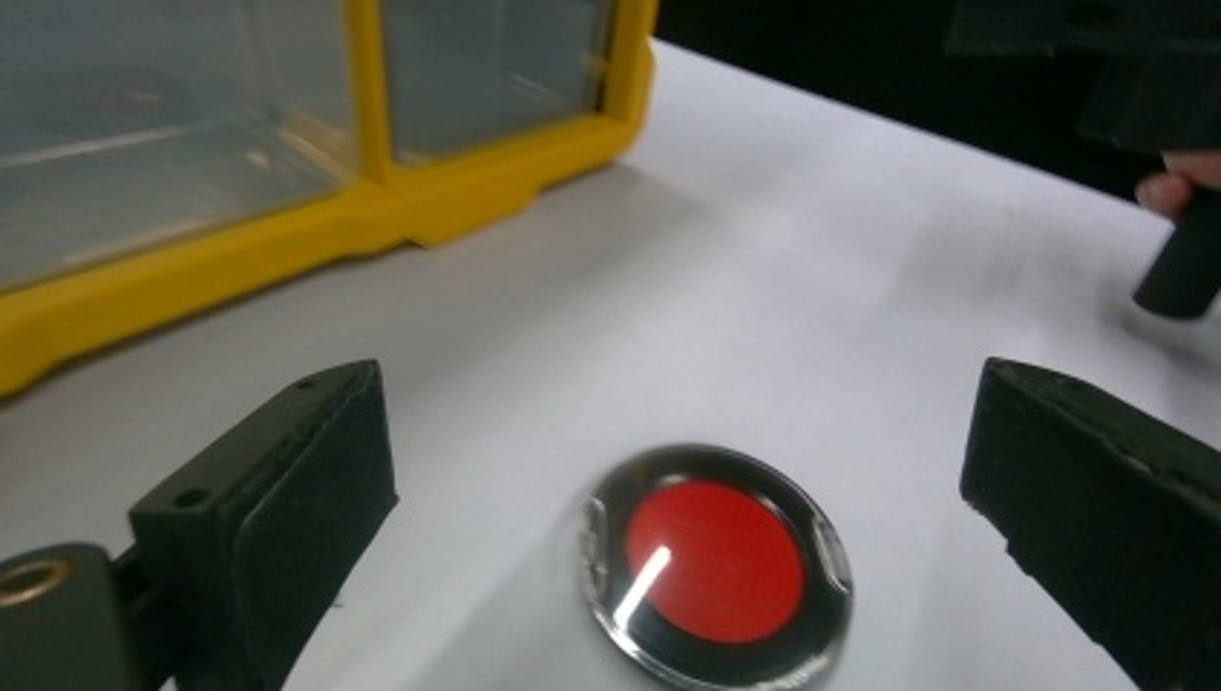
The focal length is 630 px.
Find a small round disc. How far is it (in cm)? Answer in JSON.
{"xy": [715, 565], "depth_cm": 14.2}
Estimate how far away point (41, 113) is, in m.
0.137
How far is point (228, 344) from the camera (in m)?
0.178
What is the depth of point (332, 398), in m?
0.078
